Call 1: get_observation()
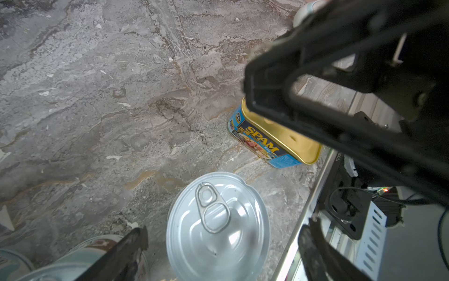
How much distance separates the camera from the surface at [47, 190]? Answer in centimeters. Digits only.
13.5
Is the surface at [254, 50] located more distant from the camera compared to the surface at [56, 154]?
yes
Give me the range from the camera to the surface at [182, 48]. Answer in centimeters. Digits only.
21.4
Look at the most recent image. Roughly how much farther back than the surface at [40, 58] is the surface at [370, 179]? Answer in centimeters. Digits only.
6.6
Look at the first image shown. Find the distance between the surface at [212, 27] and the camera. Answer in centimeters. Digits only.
24.0
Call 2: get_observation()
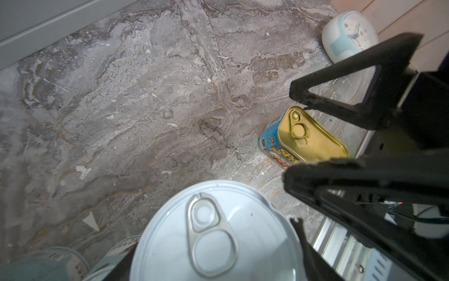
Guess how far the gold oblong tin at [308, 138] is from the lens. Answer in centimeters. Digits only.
18.9
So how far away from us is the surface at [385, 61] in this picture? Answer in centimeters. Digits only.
11.0
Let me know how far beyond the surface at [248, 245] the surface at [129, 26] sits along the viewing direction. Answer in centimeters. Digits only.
13.4
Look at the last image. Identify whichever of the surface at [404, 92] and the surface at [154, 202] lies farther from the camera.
surface at [154, 202]
